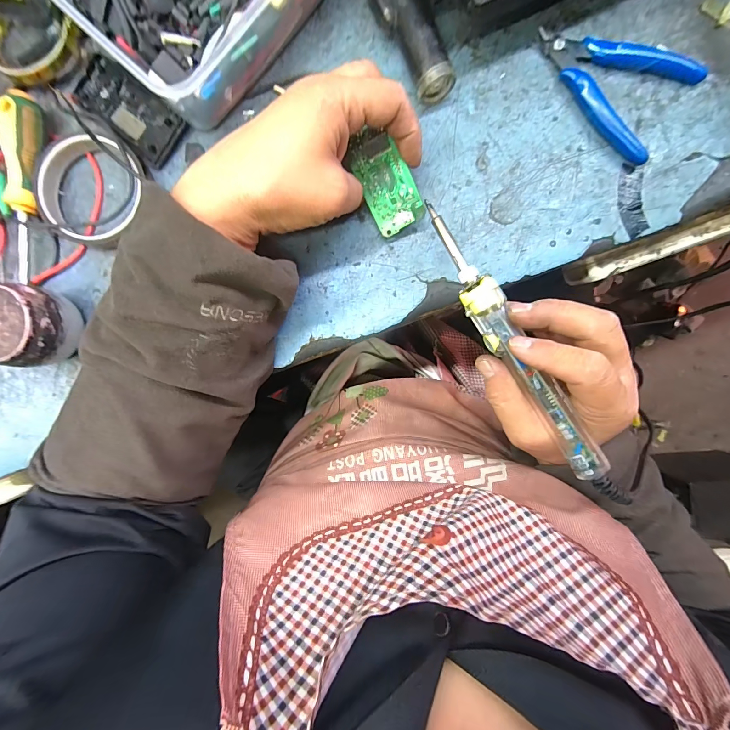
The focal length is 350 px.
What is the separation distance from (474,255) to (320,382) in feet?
0.86

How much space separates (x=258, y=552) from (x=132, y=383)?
5.03 inches

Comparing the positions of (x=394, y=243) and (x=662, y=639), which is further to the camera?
(x=394, y=243)

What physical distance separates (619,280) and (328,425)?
112.5cm

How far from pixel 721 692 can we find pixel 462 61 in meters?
0.40

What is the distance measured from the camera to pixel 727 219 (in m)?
0.30

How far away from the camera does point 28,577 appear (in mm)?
189

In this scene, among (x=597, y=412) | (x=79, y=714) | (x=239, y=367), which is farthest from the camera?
(x=239, y=367)

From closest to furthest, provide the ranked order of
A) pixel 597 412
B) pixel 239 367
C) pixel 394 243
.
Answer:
pixel 597 412
pixel 239 367
pixel 394 243

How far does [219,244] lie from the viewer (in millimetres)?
188

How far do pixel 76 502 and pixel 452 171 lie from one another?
1.160ft

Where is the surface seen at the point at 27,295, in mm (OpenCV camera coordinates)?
(-248, -51, 255)

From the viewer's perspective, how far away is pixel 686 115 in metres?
0.27

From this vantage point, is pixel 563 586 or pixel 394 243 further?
pixel 394 243

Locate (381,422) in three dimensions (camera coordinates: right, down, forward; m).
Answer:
(0.015, 0.053, 0.318)

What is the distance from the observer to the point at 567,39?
262mm

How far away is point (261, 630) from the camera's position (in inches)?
6.55

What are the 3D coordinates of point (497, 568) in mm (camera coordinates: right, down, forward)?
(65, 100, 170)

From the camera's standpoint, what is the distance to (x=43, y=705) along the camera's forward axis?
15.2cm

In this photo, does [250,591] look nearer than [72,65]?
Yes

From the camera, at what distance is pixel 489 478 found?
27.4cm

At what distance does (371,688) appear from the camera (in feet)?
0.51

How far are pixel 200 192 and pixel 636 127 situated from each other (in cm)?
32.7
